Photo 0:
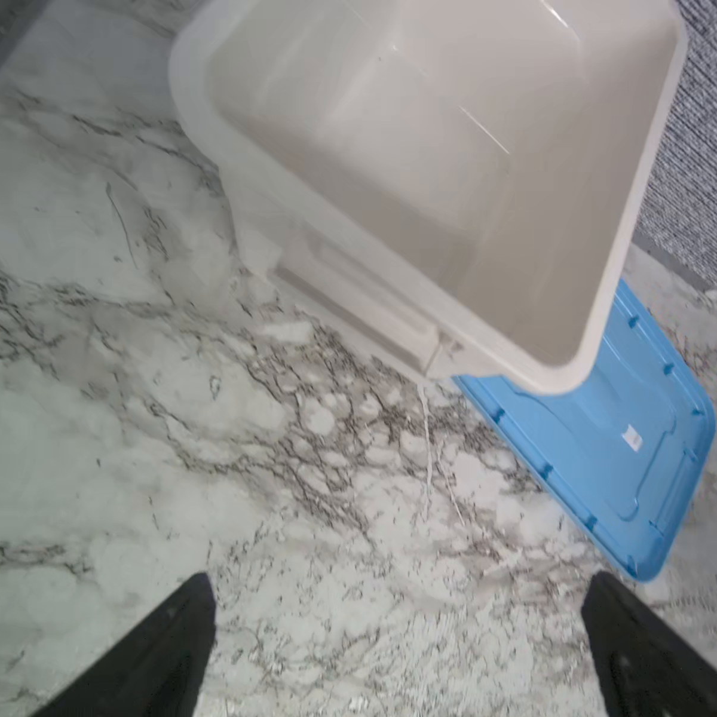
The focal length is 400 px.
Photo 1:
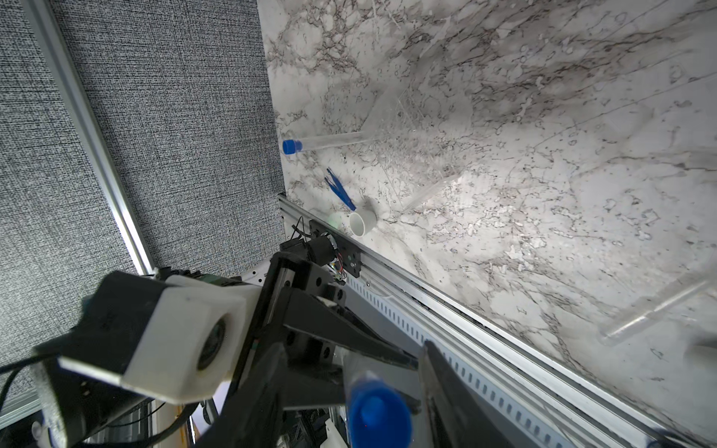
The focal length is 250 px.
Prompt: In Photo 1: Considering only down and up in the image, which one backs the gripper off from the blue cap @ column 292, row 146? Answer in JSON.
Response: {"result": "down"}

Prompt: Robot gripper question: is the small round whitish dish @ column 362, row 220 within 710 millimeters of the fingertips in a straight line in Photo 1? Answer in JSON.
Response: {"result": true}

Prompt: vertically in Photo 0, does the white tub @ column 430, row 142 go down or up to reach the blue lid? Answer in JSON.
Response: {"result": "down"}

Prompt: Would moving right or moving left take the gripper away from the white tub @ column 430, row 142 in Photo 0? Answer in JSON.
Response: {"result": "left"}

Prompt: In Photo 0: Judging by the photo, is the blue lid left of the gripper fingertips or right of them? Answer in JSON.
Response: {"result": "right"}

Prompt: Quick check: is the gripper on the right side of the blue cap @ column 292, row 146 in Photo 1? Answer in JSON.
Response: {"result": true}

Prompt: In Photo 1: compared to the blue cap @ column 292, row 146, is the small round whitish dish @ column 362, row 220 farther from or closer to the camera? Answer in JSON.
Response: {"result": "farther"}

